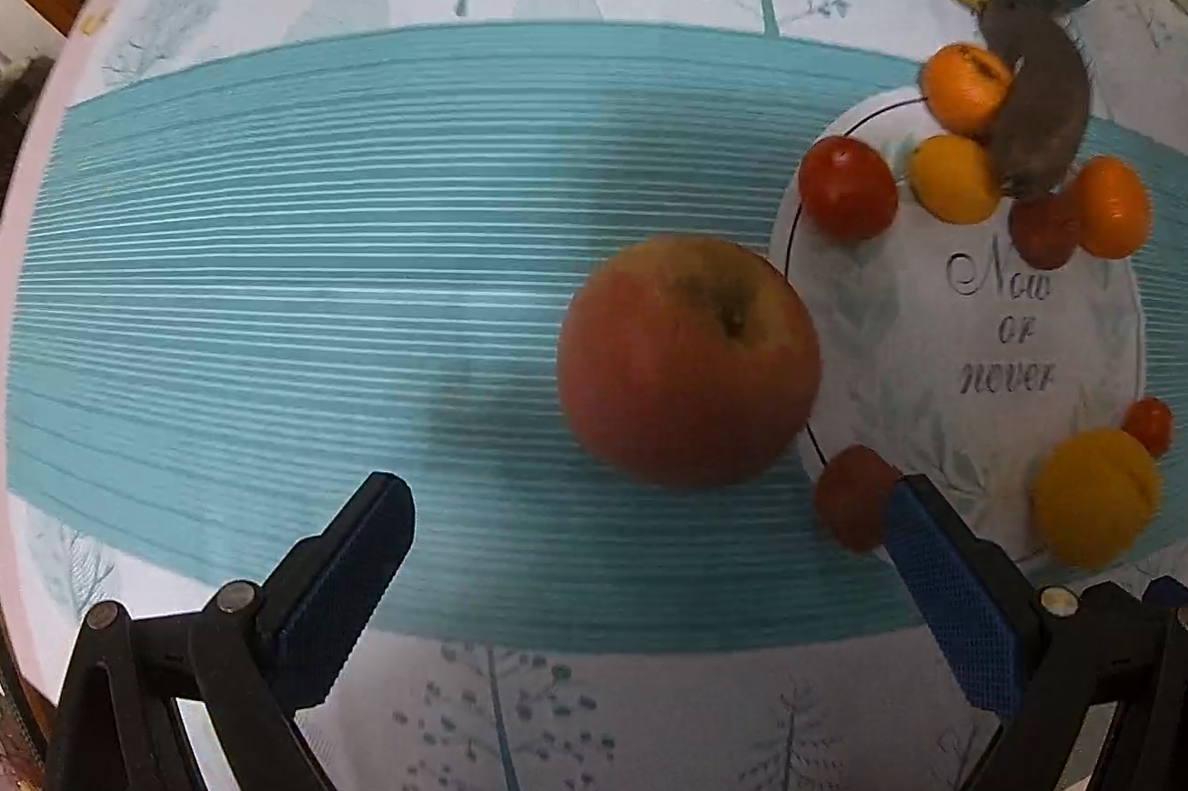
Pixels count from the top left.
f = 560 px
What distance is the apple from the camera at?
12.1 centimetres

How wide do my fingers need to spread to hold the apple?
6.6 centimetres

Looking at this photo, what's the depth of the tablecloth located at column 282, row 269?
17.5 centimetres

